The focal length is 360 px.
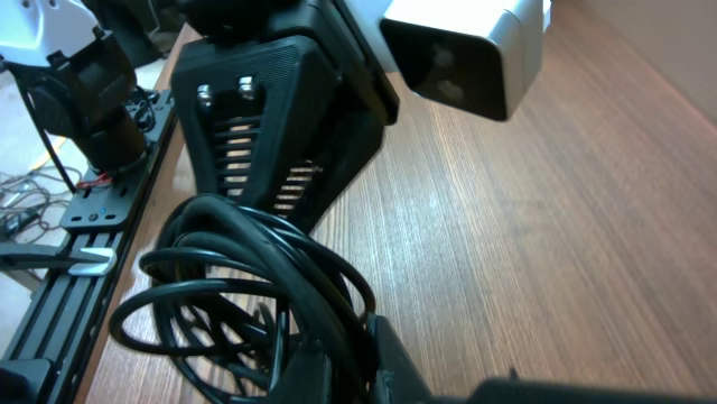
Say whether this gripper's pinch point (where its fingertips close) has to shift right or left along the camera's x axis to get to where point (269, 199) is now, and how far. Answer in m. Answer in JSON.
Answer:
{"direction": "left", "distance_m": 0.028}

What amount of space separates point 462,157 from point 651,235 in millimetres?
216

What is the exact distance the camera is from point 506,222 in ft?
1.291

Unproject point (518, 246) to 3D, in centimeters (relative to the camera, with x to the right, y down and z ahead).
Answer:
(16.8, 4.7, 37.4)

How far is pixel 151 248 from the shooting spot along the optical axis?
0.375 m

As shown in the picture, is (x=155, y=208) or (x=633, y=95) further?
(x=633, y=95)

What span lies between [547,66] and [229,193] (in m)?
0.619

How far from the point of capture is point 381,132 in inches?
6.25

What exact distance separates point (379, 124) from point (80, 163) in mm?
408

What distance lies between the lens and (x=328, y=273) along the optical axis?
0.332 feet

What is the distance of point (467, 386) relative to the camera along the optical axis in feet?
0.958

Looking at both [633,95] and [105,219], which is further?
[633,95]

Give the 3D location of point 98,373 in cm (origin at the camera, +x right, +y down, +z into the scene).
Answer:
(-21.5, 14.4, 30.1)

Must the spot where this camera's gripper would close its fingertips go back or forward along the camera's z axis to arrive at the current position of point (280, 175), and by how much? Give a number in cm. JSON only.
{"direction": "forward", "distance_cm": 2.6}

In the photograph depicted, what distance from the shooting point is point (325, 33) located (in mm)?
119

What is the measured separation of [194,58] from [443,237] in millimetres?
304

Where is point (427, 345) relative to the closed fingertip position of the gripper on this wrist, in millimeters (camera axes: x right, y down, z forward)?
(63, 89, 217)

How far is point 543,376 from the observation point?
29.6 centimetres

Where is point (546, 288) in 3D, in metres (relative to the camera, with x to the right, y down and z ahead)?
(0.182, 0.084, 0.344)

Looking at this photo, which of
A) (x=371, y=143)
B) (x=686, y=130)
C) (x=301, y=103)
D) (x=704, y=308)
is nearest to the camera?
(x=301, y=103)

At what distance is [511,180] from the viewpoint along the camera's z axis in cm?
43.2

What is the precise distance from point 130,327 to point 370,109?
0.311 m

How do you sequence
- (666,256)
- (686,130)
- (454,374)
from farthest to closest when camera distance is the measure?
(686,130) → (666,256) → (454,374)

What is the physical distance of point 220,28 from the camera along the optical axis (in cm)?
13.7

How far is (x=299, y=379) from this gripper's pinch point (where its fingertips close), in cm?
3.5

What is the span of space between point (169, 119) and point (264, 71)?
1.377 ft
